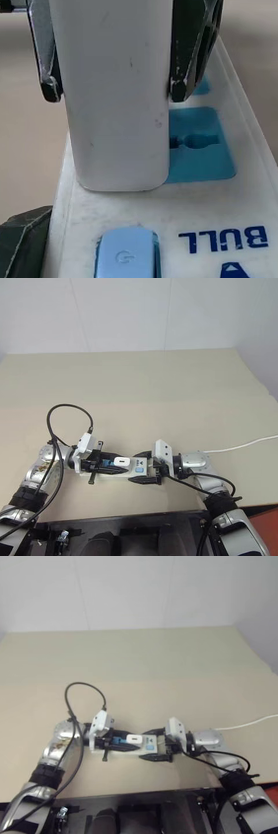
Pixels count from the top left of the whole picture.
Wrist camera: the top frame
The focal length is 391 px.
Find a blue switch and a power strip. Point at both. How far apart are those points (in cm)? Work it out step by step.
Blue switch: pixel (124, 271), depth ≈ 7.2 cm
Power strip: pixel (195, 231), depth ≈ 8.1 cm
Offset across the image ≈ 1.6 cm
Depth offset = 8.1 - 7.2 = 0.9 cm
Straight-line distance = √(offset across the image² + depth offset²) = √(1.6² + 0.9²) = 1.8 cm
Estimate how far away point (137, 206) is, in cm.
8.7
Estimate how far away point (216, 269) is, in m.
0.074
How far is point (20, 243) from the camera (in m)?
0.075
